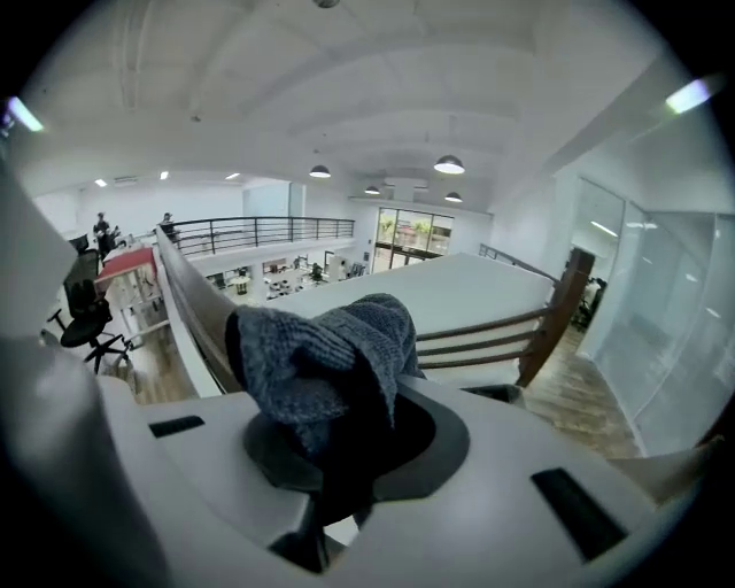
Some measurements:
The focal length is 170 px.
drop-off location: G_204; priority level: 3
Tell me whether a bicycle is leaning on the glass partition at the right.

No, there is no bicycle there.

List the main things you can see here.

There is a dark knitted fabric item, railings, an office chair, a table with a red top, hanging lamps, glass partitions and large windows.

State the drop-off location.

G_204

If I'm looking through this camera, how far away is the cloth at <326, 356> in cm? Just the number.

7

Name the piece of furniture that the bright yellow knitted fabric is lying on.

The knitted fabric is dark grey-blue, not yellow.

